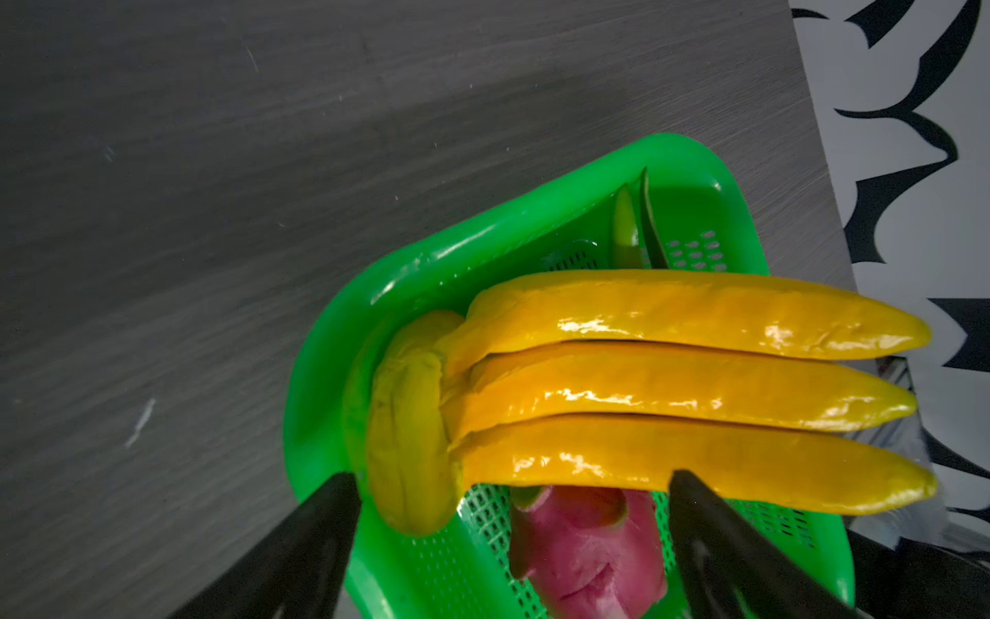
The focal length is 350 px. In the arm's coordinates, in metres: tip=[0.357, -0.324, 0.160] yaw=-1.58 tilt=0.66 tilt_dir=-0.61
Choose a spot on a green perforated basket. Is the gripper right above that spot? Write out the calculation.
Green perforated basket: at (328, 411)
Where the gripper would land: (470, 457)
Offset right in the image ≈ -0.045 m
Offset up in the image ≈ 0.015 m
Image right, in the arm's axes = (cos(yaw), sin(yaw)) = (cos(-1.58), sin(-1.58)) = (-0.009, -1.000)
Image up, in the arm's axes = (-sin(yaw), cos(yaw)) = (1.000, -0.009)
Move = offset right × image right + offset up × image up = -0.045 × (-0.009, -1.000) + 0.015 × (1.000, -0.009) = (0.015, 0.045) m
Goal = tip + move = (0.357, -0.324) + (0.015, 0.045) = (0.372, -0.279) m
Distance to move = √(0.015² + 0.045²) = 0.047 m
Lined up (within 0.02 m)? 0.047 ≥ 0.02, so no
